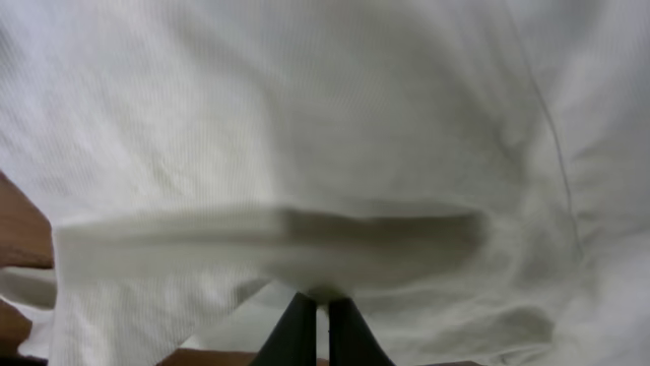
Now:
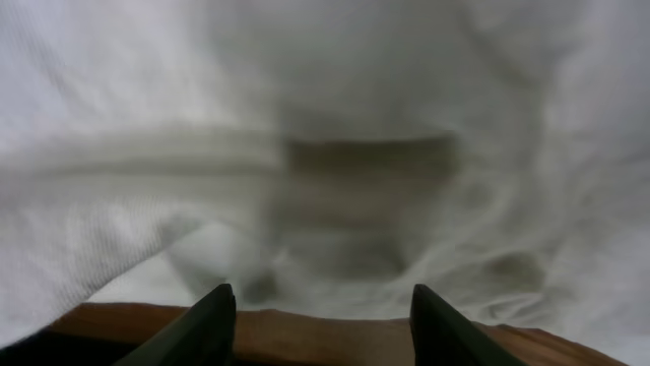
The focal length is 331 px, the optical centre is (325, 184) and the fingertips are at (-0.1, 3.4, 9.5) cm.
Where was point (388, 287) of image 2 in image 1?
[413, 337]
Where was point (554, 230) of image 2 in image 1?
[563, 288]
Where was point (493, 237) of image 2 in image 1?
[508, 293]
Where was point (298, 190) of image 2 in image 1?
[344, 257]
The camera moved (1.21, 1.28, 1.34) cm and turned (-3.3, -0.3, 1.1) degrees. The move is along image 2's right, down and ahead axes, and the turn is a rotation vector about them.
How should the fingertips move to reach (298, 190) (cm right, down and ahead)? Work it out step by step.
Match in image 1: (344, 257)
Lens distortion: small
Without the rotation = (344, 257) rotated by (3.3, 0.3, -1.1) degrees = (347, 237)
Parallax in x = 347 − 298 = 49 px
Pixels from centre = 347 − 325 = 22 px
Depth = (focal length × move right − pixels from centre × move ahead) ÷ parallax = (331 × 1.21 − 22 × 1.34) ÷ 49 = (400.51 − 29.48) ÷ 49 = 371.03 ÷ 49 = 7.6 cm
Right of the camera = (x − centre x) × depth ÷ focal length = (298 − 325) × 7.6 ÷ 331 = -0.6 cm
Down from the camera = (y − centre y) × depth ÷ focal length = (190 − 184) × 7.6 ÷ 331 = 0.1 cm
From the fingertips = (right, down, depth) − fingertips = (-0.6, 0.1, 7.6) − (-0.1, 3.4, 9.5) = (-0.5, -3.3, -1.9) cm
Would closing now pinch that exact spot? no
